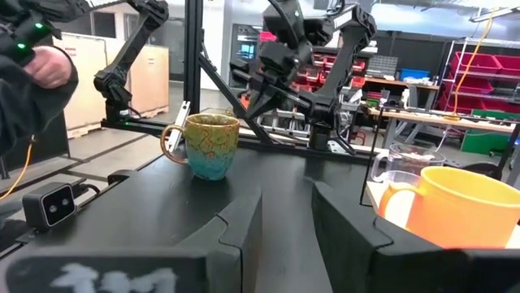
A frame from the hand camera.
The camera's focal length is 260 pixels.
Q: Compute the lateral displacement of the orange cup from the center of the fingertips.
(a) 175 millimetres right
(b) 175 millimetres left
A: a
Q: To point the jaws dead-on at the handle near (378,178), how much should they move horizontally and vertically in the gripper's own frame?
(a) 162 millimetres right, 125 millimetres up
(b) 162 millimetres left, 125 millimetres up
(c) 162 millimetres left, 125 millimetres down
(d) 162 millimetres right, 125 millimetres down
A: d
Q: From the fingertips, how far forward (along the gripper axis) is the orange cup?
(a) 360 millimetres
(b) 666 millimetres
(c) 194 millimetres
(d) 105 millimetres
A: d
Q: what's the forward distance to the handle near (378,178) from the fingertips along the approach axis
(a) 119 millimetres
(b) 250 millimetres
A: b
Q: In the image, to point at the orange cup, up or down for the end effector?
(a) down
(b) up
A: a
